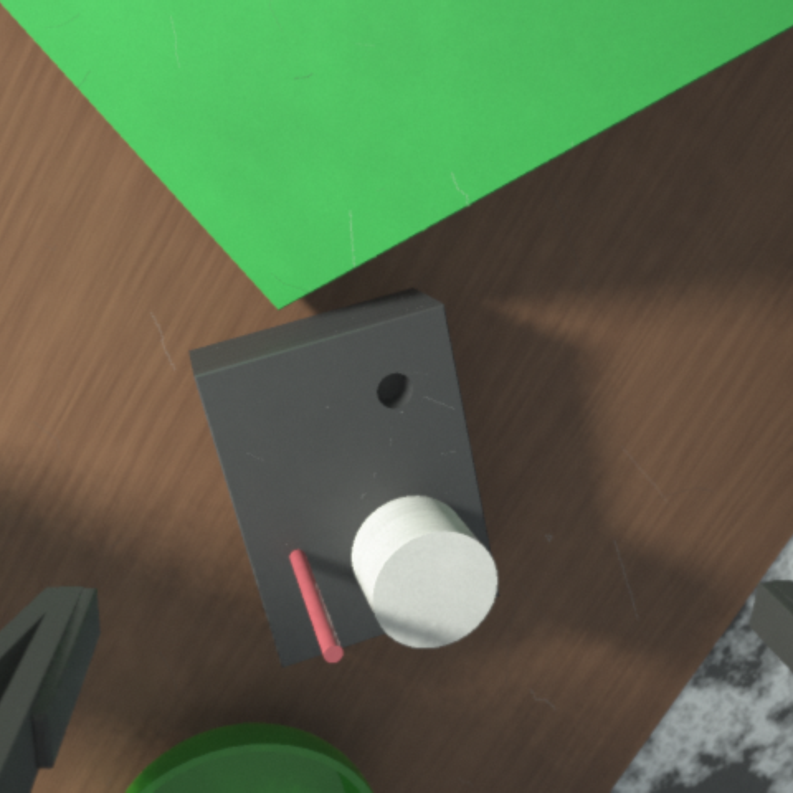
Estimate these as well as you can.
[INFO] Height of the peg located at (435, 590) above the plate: 0.02 meters
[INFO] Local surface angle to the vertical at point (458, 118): 46 deg
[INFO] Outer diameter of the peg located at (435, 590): 0.03 meters
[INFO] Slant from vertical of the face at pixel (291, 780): 90 deg
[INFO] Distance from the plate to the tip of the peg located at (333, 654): 0.04 meters
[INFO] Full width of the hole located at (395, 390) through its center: 0.01 meters
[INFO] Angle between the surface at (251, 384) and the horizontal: 0 deg
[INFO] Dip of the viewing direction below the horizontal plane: 66 deg
